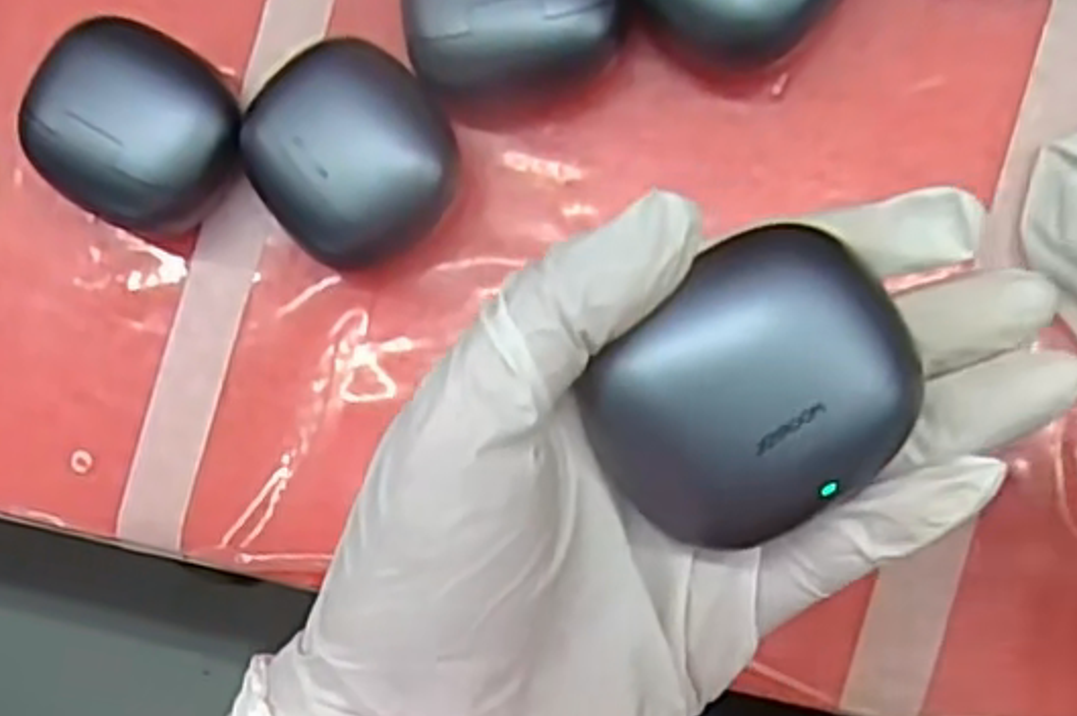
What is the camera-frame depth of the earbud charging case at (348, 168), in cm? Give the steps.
Opposite edges: (280, 67), (419, 240)
True span across the line of sight: about 5.8 cm
Span in pixels = sqrt((419 - 280)^2 + (240 - 67)^2) = 222 px
Focal length: about 1160 px
Distance from the camera = focal length * true span / span in pixels = 1160 * 5.8 / 222 = 30.3 cm
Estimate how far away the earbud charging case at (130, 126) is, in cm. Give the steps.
Opposite edges: (38, 63), (225, 187)
True span across the line of sight: about 6.1 cm
Span in pixels = sqrt((225 - 38)^2 + (187 - 63)^2) = 224 px
Distance from the camera = focal length * true span / span in pixels = 1160 * 6.1 / 224 = 31.6 cm
